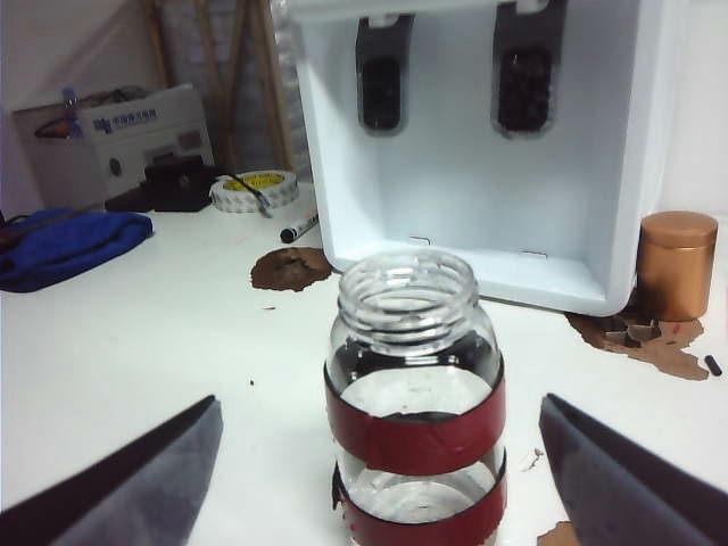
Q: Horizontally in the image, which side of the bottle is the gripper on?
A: left
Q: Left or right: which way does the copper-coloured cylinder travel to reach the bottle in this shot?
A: left
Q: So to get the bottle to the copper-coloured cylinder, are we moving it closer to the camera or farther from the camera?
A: farther
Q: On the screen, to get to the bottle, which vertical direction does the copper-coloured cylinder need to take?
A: down
